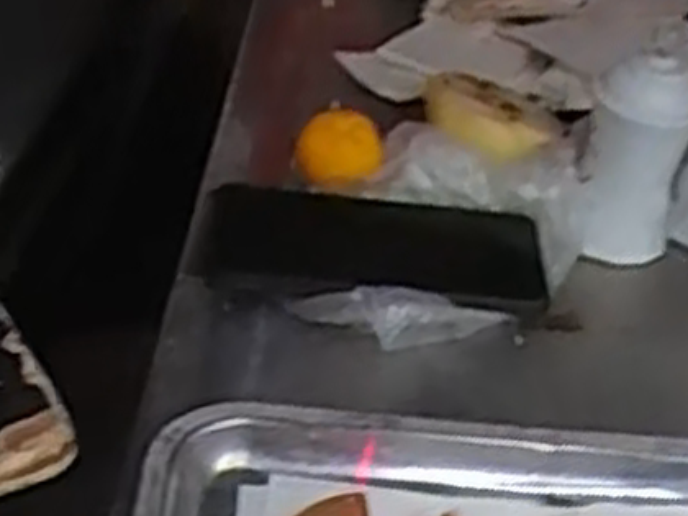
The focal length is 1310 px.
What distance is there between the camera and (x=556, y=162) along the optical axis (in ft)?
2.226

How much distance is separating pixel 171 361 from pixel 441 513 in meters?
0.149

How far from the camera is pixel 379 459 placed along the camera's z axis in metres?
0.514

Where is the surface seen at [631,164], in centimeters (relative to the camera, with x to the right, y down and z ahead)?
(14.1, -4.6, 63.9)

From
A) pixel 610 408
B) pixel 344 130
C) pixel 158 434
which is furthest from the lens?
pixel 344 130

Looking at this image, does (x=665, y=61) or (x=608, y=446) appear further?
(x=665, y=61)

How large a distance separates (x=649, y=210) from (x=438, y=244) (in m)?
0.109

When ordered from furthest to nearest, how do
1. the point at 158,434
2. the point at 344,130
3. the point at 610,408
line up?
the point at 344,130 > the point at 610,408 > the point at 158,434

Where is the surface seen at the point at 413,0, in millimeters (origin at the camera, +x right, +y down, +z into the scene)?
(49, -178, 918)

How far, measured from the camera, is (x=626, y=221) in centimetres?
65.6

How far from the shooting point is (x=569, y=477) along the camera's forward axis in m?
0.518

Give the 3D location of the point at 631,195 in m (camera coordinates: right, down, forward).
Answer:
(0.143, -0.031, 0.646)

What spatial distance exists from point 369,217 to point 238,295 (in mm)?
104

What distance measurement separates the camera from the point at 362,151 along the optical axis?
0.706 metres

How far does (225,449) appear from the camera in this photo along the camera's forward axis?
1.671 feet

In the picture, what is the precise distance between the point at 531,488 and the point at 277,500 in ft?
0.332

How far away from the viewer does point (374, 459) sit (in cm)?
51.5

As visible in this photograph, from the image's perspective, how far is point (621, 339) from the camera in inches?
24.75

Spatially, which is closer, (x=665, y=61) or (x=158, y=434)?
(x=158, y=434)

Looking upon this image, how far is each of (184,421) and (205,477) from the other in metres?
0.024

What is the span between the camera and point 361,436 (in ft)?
1.694

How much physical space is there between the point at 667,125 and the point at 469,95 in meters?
0.127

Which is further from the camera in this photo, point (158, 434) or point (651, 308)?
point (651, 308)
